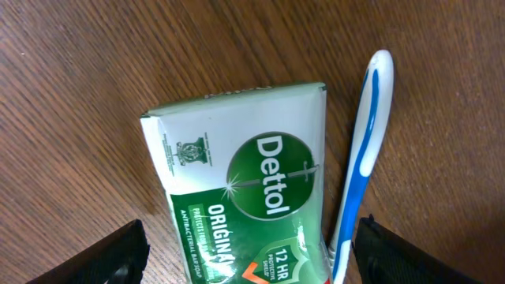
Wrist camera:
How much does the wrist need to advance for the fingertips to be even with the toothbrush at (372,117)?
0.9 in
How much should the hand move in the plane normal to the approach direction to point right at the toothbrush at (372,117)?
1.9 in to the right; 1.5 in up
